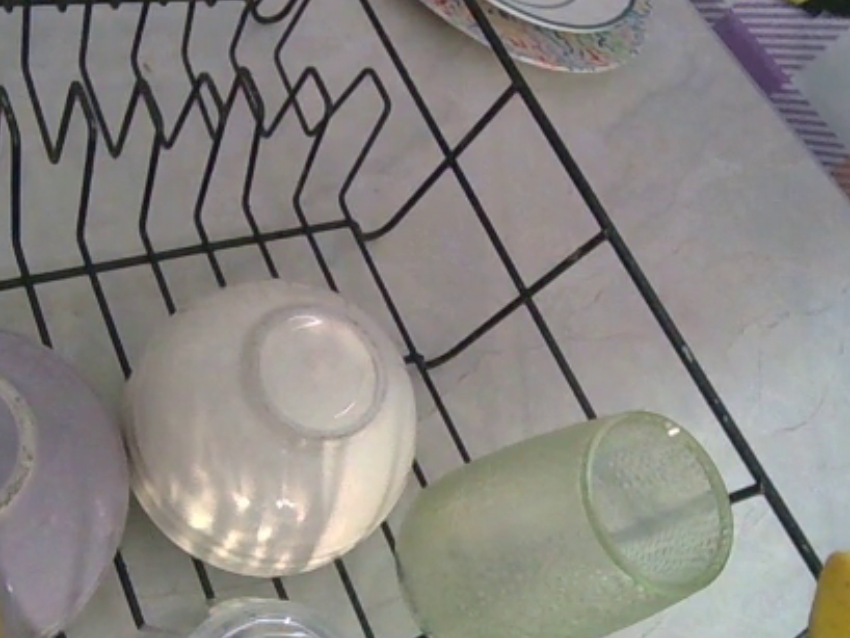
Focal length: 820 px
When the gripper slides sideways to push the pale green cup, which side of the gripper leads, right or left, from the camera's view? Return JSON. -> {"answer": "right"}
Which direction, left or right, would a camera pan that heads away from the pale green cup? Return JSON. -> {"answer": "left"}
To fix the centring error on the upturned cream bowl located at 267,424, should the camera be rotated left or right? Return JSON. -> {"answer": "left"}
